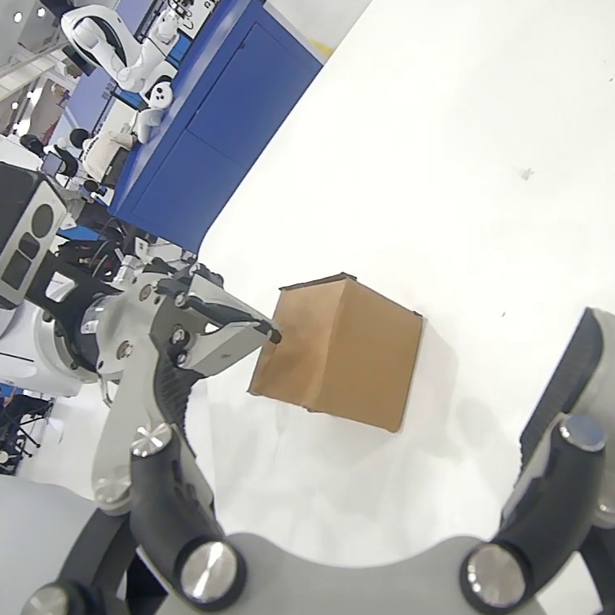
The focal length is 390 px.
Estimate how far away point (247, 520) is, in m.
0.339
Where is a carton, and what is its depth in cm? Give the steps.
Location: (344, 353)
Endpoints: (323, 413), (360, 283)
Apparent size = sqrt((360 - 323)^2 + (413 - 283)^2) = 135 px
True size: about 8.2 cm
Depth = focal length * true size / apparent size = 390 * 8.2 / 135 = 23.7 cm
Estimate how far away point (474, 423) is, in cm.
22.9
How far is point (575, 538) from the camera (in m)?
0.062
